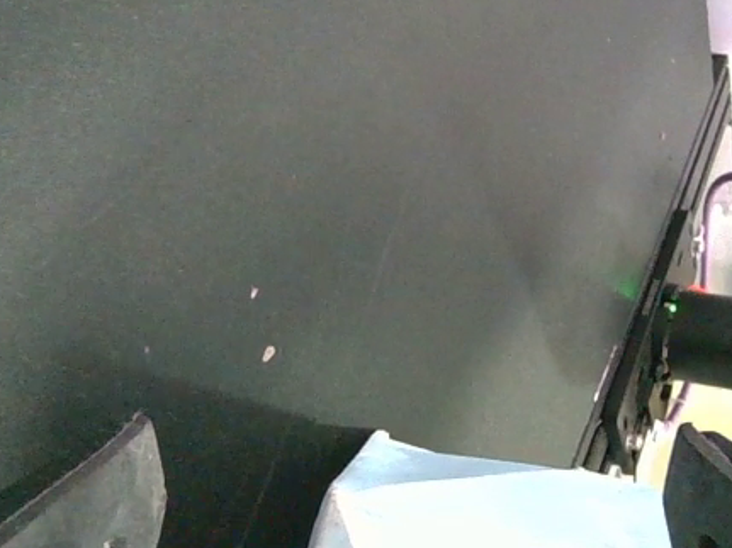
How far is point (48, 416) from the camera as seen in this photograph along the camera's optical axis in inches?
5.22

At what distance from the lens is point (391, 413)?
224 mm

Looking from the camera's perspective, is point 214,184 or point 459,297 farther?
point 459,297

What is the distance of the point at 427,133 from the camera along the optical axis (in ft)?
0.73

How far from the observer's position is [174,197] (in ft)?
0.49

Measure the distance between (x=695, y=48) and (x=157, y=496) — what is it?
0.54 metres

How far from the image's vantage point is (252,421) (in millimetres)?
175

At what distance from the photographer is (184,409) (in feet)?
0.52

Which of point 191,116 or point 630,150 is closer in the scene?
point 191,116

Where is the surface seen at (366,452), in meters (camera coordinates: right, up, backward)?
(0.000, -0.053, -0.202)

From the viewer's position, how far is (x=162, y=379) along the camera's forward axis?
152 mm

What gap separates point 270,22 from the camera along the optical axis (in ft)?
0.54

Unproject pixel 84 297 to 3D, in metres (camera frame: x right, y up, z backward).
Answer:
(-0.055, -0.004, -0.135)

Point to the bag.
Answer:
(495, 536)

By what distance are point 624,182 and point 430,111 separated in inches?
8.53

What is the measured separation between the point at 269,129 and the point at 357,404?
89 millimetres

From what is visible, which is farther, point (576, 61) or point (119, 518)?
point (576, 61)

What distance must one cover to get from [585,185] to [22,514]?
1.045 feet
